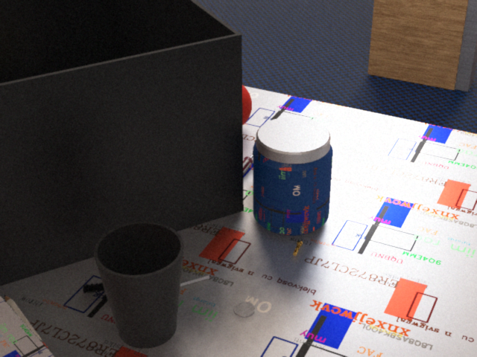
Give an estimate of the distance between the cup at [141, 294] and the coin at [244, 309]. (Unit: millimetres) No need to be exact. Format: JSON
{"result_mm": 128}

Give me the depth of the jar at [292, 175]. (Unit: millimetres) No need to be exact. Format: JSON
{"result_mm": 808}

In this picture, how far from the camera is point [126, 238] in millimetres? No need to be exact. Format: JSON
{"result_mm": 721}

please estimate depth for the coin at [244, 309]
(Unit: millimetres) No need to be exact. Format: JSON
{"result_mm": 756}

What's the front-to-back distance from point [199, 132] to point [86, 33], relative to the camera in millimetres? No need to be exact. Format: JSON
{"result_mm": 313}

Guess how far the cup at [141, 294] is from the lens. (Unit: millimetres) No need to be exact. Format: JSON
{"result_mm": 668}

